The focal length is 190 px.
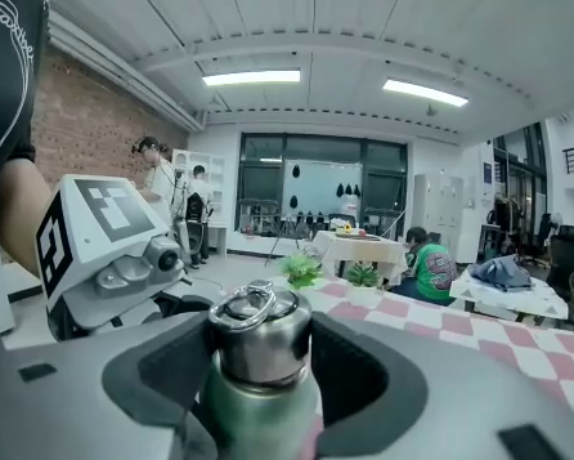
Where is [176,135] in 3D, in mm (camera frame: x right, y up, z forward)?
(-2065, 1798, 3089)

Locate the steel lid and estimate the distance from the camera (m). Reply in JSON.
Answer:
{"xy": [260, 333], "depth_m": 0.081}

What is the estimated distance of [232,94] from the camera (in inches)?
107.53

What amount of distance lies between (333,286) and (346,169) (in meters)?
3.746

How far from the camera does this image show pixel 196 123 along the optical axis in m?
2.997

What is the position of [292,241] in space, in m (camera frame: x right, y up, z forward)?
(0.105, -0.207, 3.461)

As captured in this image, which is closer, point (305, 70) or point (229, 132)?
point (305, 70)

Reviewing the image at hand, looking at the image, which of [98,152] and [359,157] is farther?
[359,157]

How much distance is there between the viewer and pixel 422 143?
3.289m

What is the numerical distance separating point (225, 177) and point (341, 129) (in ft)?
7.982

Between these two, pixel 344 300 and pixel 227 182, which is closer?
pixel 344 300

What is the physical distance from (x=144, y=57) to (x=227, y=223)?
295.8 centimetres

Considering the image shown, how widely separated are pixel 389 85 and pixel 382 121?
5.415ft

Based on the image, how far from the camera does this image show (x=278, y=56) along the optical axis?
1859 mm

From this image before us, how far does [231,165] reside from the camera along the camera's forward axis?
3.591 m

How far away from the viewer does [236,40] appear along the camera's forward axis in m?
1.500

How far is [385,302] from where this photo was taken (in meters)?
0.410

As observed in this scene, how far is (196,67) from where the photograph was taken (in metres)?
1.944
